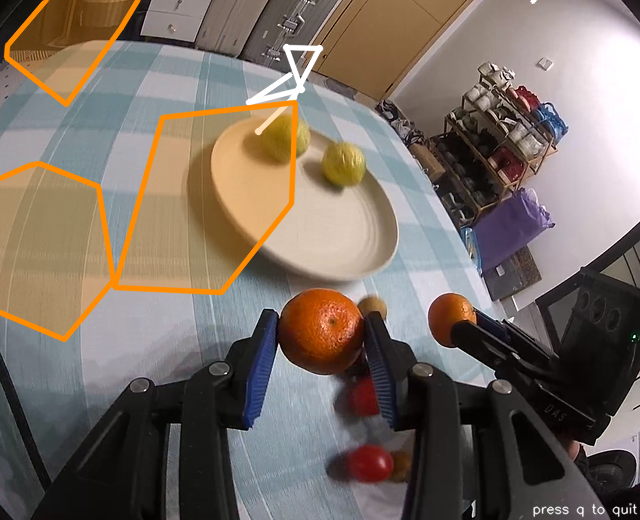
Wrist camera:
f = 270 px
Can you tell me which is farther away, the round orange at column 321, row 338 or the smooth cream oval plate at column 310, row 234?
The smooth cream oval plate
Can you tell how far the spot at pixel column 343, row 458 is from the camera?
153 mm
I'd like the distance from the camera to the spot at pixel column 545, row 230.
1294 mm
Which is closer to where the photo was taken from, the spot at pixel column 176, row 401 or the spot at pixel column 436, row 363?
The spot at pixel column 176, row 401
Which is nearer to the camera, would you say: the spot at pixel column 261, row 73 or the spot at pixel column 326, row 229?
The spot at pixel column 326, row 229
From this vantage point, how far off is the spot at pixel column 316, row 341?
108 mm
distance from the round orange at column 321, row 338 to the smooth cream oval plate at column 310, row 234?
147 mm
